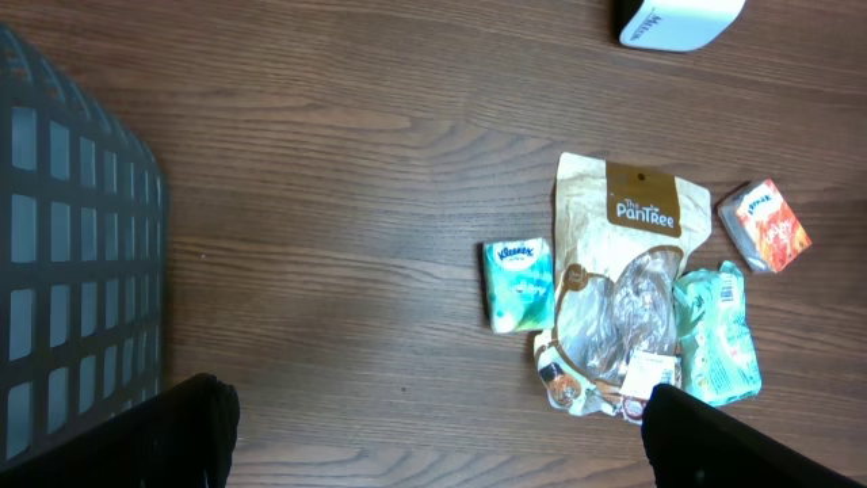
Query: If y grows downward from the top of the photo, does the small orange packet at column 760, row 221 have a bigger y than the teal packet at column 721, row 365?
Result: no
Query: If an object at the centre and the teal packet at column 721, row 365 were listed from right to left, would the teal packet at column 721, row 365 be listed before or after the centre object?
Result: before
